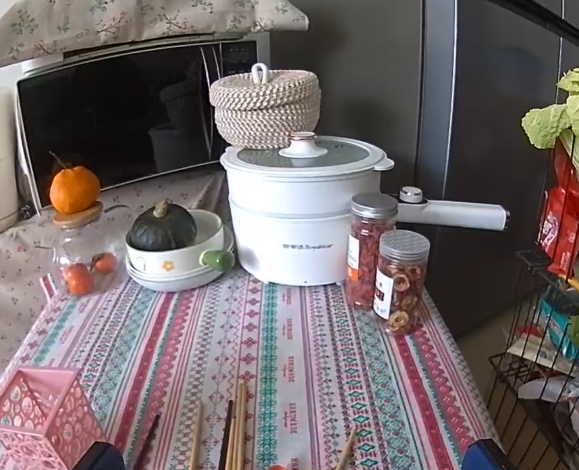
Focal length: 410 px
### Any idea how far the spot at pixel (x=200, y=43) is from the spot at pixel (x=35, y=177), in inches? Answer in a sentence.
It comes to 14.4 inches.

### Say which is more distant from the camera: the spot at pixel (x=98, y=251) or the spot at pixel (x=186, y=187). Answer in a sentence.
I'd go with the spot at pixel (x=186, y=187).

### Find the distance between the spot at pixel (x=520, y=438) and the spot at pixel (x=98, y=251). Use inches. Answer in a sentence.
My estimate is 27.7 inches.

### Is the camera closer to the spot at pixel (x=458, y=434) than to the spot at pixel (x=520, y=438)?
Yes

### Estimate the true distance between the spot at pixel (x=186, y=187) and the spot at pixel (x=458, y=434). Use inches. Tell me briefly.
roughly 26.0 inches

### Distance of the spot at pixel (x=200, y=43) from the lens, in inches? Answer in a sentence.
It's roughly 26.3 inches from the lens.

